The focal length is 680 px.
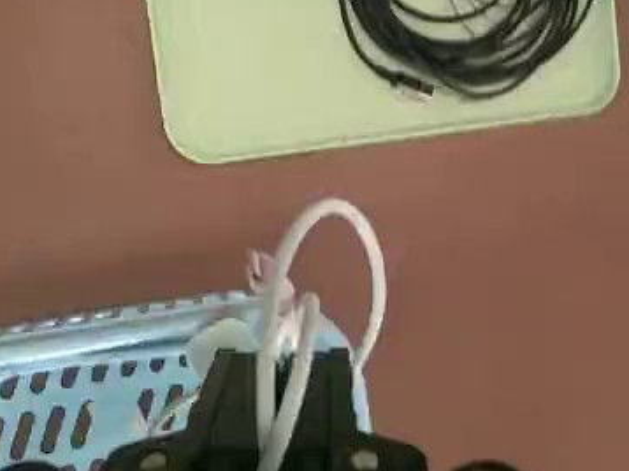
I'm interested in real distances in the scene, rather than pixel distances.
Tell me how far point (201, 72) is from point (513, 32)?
9.92 inches

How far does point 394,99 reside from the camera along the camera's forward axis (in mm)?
532

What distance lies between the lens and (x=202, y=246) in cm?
52.3

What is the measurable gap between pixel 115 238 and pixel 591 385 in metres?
0.424

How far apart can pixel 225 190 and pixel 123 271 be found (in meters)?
0.097

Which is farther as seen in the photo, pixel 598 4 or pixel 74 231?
pixel 598 4

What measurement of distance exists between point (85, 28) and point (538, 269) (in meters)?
0.410

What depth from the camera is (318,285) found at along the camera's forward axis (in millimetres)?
546

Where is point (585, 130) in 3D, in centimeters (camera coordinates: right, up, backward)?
(23.1, 8.9, -56.8)

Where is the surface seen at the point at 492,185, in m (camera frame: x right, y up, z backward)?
(0.148, 0.042, -0.560)

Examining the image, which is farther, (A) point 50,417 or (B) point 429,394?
(B) point 429,394

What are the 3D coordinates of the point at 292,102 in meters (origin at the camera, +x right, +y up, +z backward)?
(-0.017, 0.103, -0.518)

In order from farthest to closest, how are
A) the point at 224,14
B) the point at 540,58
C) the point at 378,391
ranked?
1. the point at 378,391
2. the point at 540,58
3. the point at 224,14

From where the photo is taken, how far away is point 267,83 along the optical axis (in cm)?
51.2

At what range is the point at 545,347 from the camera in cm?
59.2

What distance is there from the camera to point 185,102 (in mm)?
503

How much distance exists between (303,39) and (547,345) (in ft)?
1.088

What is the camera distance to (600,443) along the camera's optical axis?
2.026 feet

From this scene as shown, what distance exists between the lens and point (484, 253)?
22.34 inches

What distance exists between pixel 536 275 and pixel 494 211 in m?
0.068

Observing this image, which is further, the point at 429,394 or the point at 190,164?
the point at 429,394

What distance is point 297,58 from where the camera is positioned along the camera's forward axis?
20.21 inches

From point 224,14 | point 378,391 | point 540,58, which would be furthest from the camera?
point 378,391
